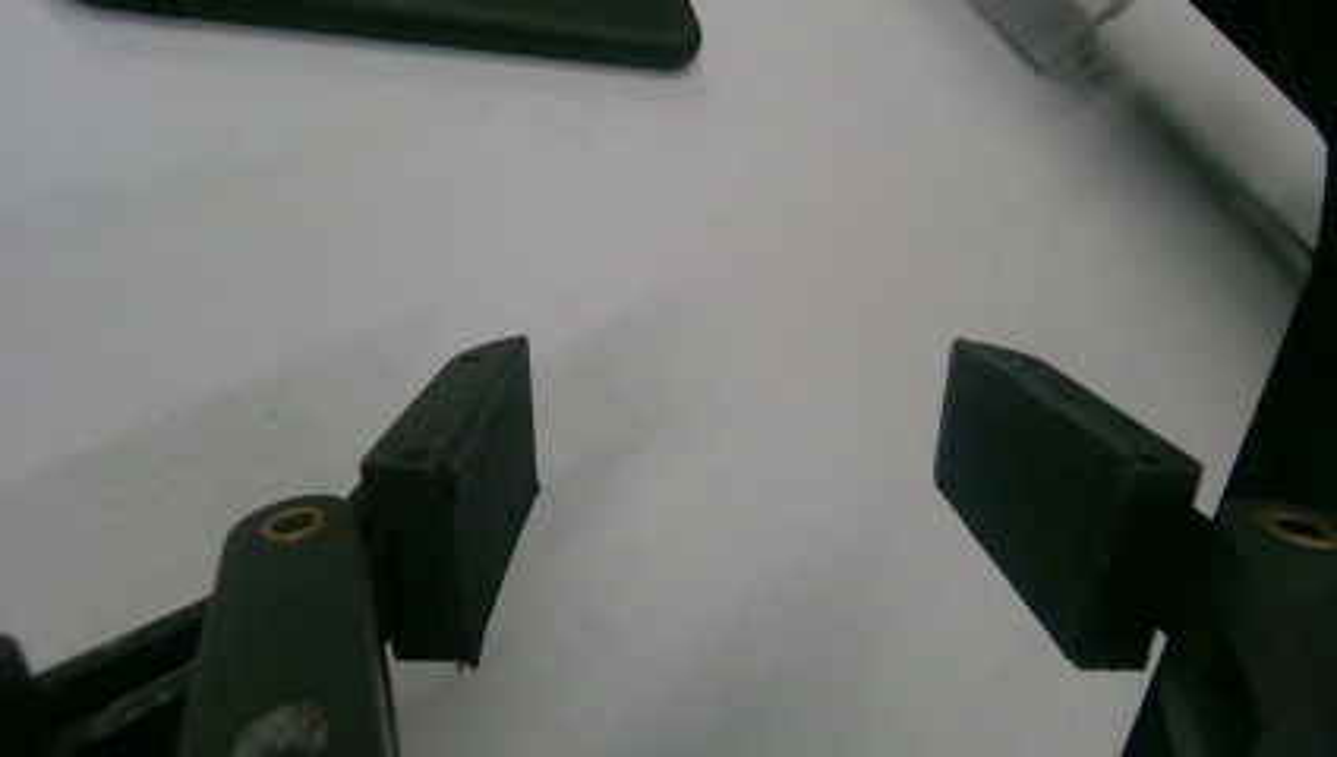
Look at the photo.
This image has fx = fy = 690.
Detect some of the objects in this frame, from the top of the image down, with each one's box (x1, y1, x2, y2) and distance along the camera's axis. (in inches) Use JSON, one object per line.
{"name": "black plastic object", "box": [363, 337, 539, 666], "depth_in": 3.4}
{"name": "black plastic object", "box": [937, 341, 1201, 669], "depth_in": 3.8}
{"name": "black plastic object", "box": [177, 495, 394, 757], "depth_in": 2.5}
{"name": "black plastic object", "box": [28, 599, 208, 757], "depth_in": 2.9}

